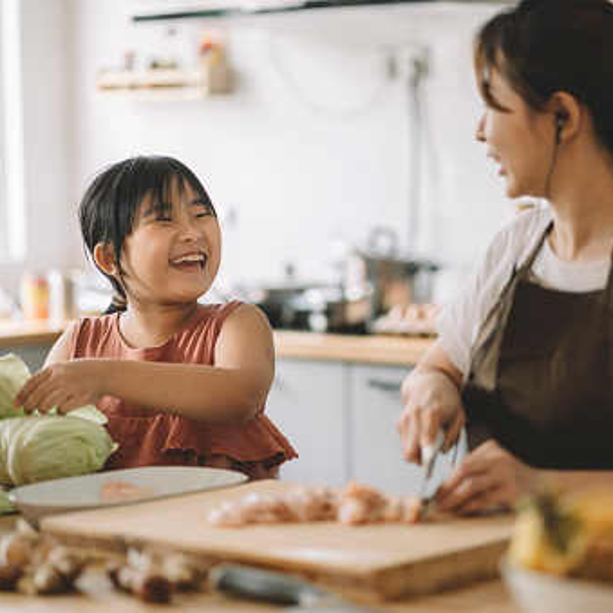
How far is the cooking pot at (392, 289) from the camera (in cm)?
410.2
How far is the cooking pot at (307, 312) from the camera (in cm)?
412.1
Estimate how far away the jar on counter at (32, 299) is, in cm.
459.0
